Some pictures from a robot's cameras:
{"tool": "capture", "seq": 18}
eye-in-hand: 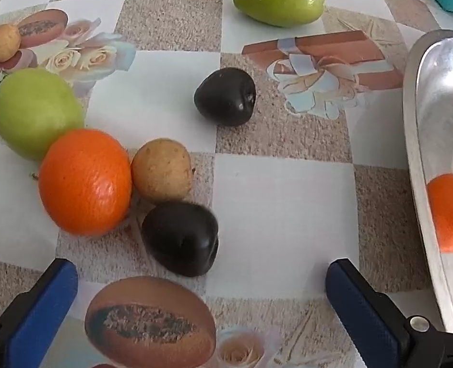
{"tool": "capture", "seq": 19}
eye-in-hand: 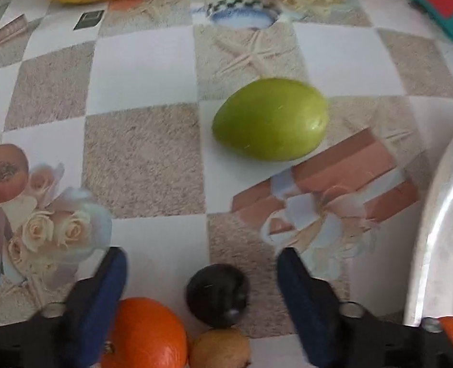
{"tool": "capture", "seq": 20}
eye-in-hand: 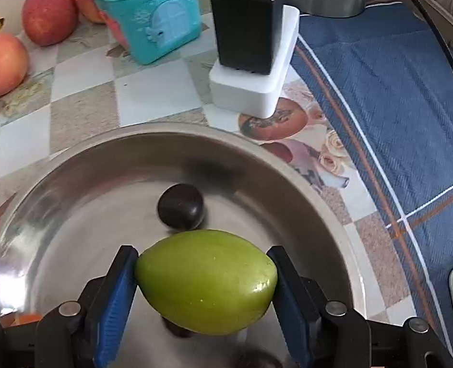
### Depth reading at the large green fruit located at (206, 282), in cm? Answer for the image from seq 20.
The range from the camera to the large green fruit located at (206, 282) is 8.9 cm.

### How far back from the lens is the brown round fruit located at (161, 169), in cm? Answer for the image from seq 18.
The brown round fruit located at (161, 169) has a depth from the camera of 10.0 cm.

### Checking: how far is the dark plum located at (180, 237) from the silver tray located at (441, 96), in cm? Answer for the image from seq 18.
The straight-line distance between the dark plum located at (180, 237) and the silver tray located at (441, 96) is 18.1 cm.

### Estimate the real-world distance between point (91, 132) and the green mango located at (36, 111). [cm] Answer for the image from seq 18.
The green mango located at (36, 111) lies at a distance from point (91, 132) of about 2.9 cm.

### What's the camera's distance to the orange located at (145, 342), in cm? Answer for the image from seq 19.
Measured from the camera, the orange located at (145, 342) is 9.3 cm away.

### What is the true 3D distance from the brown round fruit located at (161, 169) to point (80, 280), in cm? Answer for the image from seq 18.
distance from the brown round fruit located at (161, 169) to point (80, 280) is roughly 5.9 cm

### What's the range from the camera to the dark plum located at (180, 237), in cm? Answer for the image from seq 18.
Measured from the camera, the dark plum located at (180, 237) is 9.3 cm away.

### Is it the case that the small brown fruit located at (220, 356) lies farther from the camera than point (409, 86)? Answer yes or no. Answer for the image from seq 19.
no

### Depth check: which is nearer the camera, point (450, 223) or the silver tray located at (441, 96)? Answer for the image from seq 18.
Depth-wise, of point (450, 223) and the silver tray located at (441, 96), the nearer is point (450, 223).

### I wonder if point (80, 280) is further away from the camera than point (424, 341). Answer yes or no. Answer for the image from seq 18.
yes

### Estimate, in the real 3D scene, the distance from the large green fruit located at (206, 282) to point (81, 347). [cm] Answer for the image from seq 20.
The Euclidean distance from the large green fruit located at (206, 282) to point (81, 347) measures 4.3 cm.

